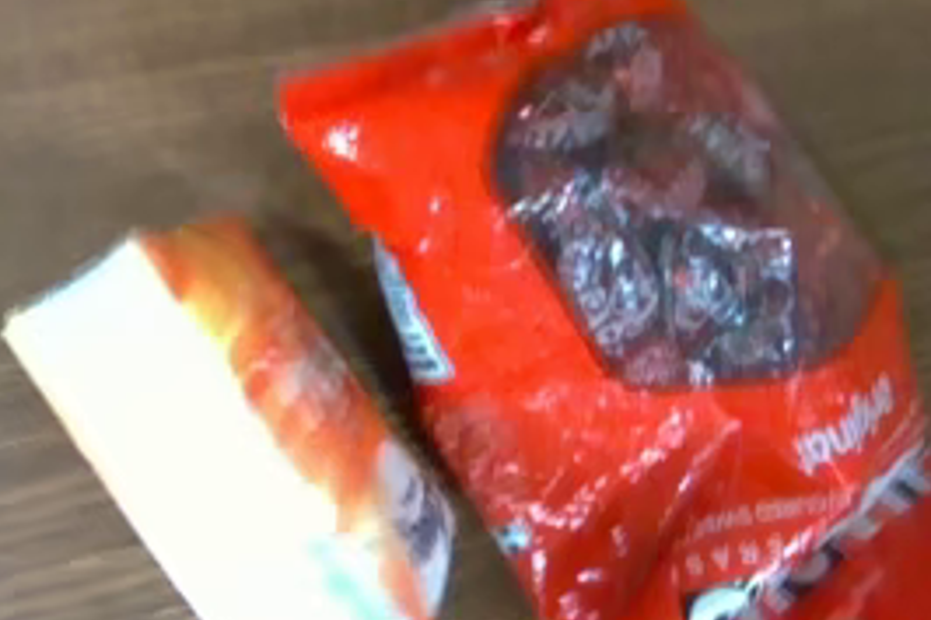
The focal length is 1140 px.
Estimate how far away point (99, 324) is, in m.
0.16
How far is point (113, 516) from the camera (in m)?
0.20
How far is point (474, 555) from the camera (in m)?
0.22
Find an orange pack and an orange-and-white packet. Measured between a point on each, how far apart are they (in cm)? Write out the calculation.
Orange pack: pixel (638, 281), depth ≈ 20.4 cm
Orange-and-white packet: pixel (288, 509), depth ≈ 16.0 cm
Offset across the image ≈ 6.3 cm
Depth offset = 20.4 - 16.0 = 4.4 cm
Straight-line distance = √(offset across the image² + depth offset²) = √(6.3² + 4.4²) = 7.7 cm
